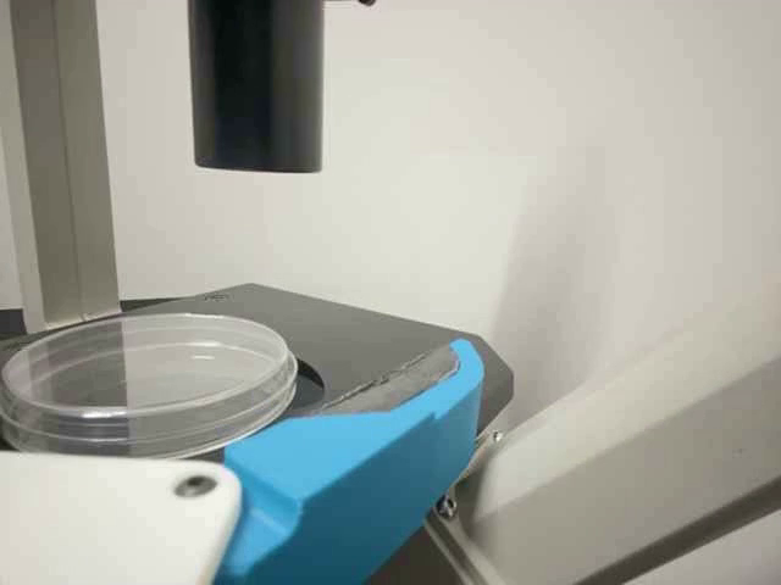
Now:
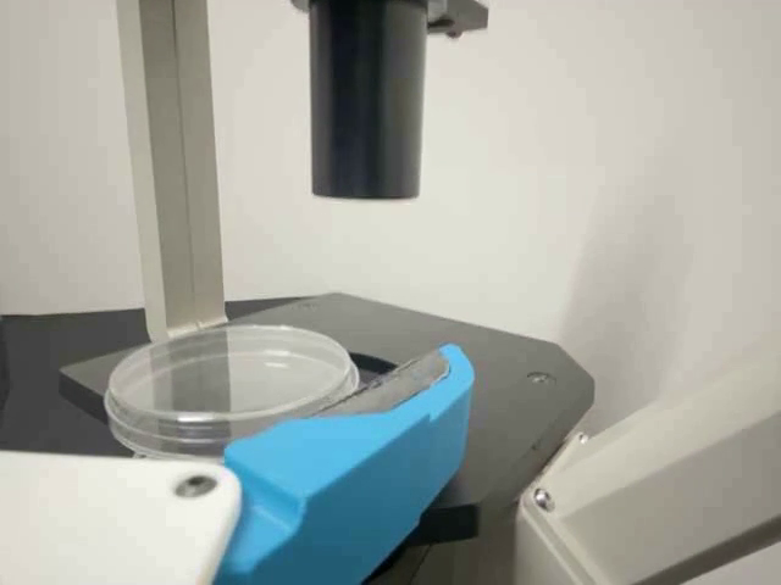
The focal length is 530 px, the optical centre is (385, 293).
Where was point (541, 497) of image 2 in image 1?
[444, 506]
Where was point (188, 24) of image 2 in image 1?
out of view
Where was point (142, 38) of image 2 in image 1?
out of view
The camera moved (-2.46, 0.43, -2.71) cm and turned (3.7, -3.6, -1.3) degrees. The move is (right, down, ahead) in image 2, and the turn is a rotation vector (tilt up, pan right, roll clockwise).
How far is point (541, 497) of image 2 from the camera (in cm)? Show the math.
In image 1: (444, 506)
Lens distortion: small
Corrected for the turn = (444, 506) rotated by (-3.7, 3.6, 1.3) degrees = (475, 551)
Disparity in x = 475 − 541 = -66 px
Pixels from centre = 475 − 385 = 90 px
Depth = (focal length × move right − pixels from centre × move ahead) / disparity = (530 × (-2.46) − 90 × (-2.71)) / (-66) = (-1303.8 − (-243.9)) / (-66) = -1059.9 / (-66) = 16.1 cm
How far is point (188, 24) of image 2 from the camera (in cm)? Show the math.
In image 1: out of view, so can't triangulate
Estimated depth ≈ 28.5 cm
